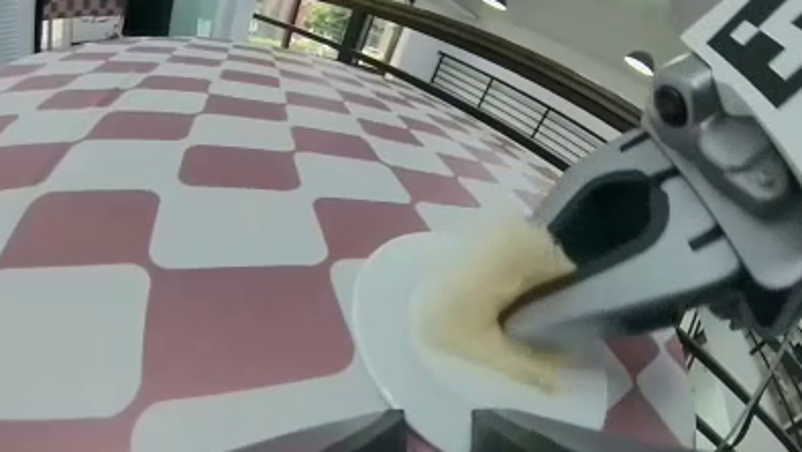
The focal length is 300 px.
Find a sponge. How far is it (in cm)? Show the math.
Location: (511, 257)
Edge pixels: (483, 365), (538, 226)
Apparent size = sqrt((538 - 483)^2 + (365 - 226)^2) = 149 px
True size ≈ 7.2 cm
Distance from the camera = focal length * true size / apparent size = 300 * 7.2 / 149 = 14.5 cm
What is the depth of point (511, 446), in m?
0.072
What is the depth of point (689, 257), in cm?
9.0
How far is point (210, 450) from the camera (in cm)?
7.6
